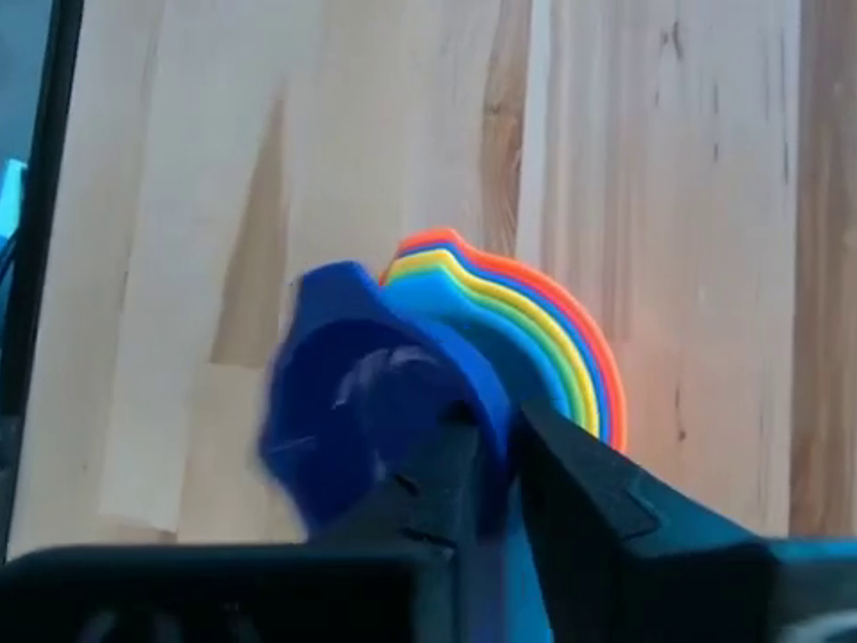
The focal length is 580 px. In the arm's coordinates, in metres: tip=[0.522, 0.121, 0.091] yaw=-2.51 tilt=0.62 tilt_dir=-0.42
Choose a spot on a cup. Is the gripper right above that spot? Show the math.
Cup: pixel (349, 383)
Going straight down, the gripper lands at: (568, 423)
Offset right in the picture ≈ -0.031 m
Offset up in the picture ≈ 0.008 m
Picture right, in the arm's axes = (cos(yaw), sin(yaw)) = (cos(-2.51), sin(-2.51)) = (-0.807, -0.590)
Picture up, in the arm's axes = (-sin(yaw), cos(yaw)) = (0.590, -0.807)
Move = offset right * picture right + offset up * picture up = -0.031 * (-0.807, -0.590) + 0.008 * (0.590, -0.807) = (0.030, 0.012) m
New position = tip + move = (0.522, 0.121) + (0.030, 0.012) = (0.552, 0.133) m
Length of the move = sqrt(0.030^2 + 0.012^2) = 0.032 m
Lined up (within 0.02 m)? 0.032 >= 0.02, so no
